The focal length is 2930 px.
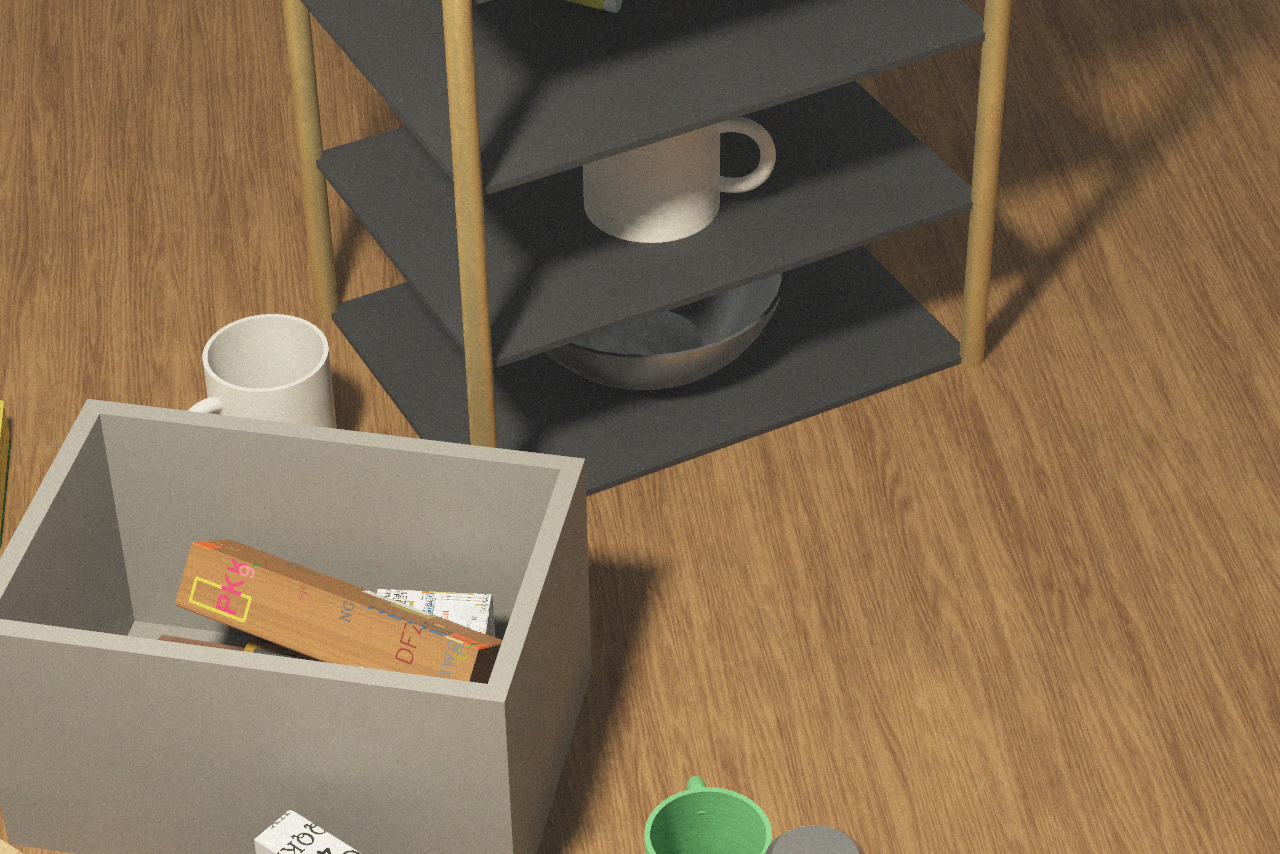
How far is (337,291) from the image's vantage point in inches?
82.26

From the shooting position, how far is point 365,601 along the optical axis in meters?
1.69

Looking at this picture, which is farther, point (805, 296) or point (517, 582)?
point (805, 296)

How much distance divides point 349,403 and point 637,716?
35.8cm

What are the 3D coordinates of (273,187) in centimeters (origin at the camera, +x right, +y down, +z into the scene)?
(-27.4, -17.9, 219.0)

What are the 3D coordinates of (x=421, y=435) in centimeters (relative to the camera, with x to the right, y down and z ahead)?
(-14.6, 0.6, 195.8)

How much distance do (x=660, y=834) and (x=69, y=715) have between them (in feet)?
1.08

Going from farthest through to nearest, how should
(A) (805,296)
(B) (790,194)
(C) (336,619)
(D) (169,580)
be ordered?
(A) (805,296) → (B) (790,194) → (D) (169,580) → (C) (336,619)

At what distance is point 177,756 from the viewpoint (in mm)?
1609

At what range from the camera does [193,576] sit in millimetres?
1710

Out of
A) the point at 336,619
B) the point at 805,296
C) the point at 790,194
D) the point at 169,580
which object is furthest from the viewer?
the point at 805,296

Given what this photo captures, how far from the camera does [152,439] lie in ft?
5.65

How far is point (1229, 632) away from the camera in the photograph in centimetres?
180.9

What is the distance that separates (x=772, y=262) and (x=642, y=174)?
0.10 meters

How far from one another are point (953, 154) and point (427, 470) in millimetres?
670

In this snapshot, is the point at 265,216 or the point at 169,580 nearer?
the point at 169,580

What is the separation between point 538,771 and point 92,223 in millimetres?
702

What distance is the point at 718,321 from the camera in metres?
2.04

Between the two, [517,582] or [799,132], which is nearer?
[517,582]

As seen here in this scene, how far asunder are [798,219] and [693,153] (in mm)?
95

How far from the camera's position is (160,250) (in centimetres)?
213.0

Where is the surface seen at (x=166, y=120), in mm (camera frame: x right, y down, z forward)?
(-365, -236, 2261)

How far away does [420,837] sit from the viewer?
1.61m
